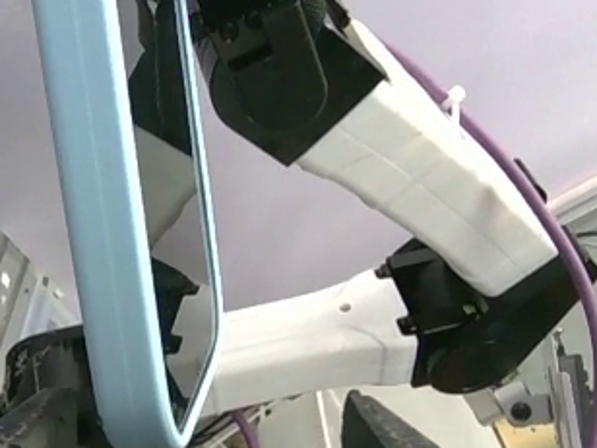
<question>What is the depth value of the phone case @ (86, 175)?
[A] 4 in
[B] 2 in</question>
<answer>A</answer>
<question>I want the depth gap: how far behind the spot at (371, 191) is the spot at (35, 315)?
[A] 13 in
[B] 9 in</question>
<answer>A</answer>
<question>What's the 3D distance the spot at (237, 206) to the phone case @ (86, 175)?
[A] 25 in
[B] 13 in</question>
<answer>A</answer>
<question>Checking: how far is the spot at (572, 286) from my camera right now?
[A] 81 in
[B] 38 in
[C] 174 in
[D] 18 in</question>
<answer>D</answer>
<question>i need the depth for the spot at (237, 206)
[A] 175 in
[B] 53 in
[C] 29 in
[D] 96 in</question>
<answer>C</answer>
